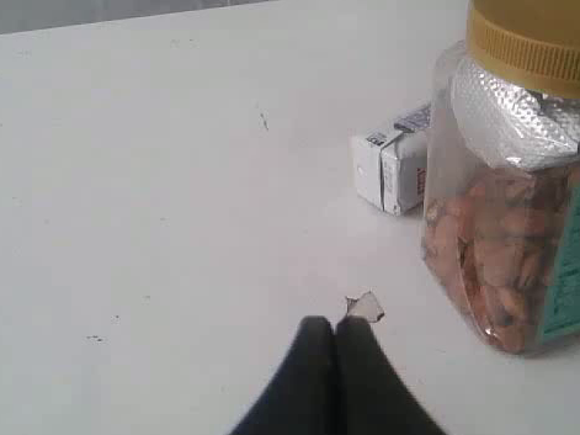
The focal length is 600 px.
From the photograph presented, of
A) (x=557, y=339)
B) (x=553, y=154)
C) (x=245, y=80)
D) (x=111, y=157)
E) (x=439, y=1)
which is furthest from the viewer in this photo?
(x=439, y=1)

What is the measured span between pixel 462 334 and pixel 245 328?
110 mm

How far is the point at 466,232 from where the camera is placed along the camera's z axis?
26.9cm

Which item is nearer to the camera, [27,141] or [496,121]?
[496,121]

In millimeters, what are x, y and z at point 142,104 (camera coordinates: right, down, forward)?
(-124, -96, 517)

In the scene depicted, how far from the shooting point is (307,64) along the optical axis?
563 millimetres

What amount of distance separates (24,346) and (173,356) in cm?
7.7

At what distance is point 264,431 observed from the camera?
7.8 centimetres

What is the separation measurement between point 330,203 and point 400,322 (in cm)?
10.9

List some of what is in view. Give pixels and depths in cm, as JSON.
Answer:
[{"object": "small white-blue carton", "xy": [392, 166], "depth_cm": 34.8}, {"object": "small torn scrap", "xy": [366, 307], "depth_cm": 32.1}]

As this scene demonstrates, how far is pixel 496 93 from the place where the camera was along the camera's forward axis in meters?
0.223

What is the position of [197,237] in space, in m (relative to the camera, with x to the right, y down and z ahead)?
(-0.056, 0.012, 0.376)

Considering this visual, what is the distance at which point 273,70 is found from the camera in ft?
1.821

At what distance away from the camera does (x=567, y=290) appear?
0.257 meters

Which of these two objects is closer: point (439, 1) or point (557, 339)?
point (557, 339)

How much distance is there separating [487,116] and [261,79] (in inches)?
13.37

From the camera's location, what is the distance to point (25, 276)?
35.9 centimetres

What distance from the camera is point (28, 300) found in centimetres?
34.4
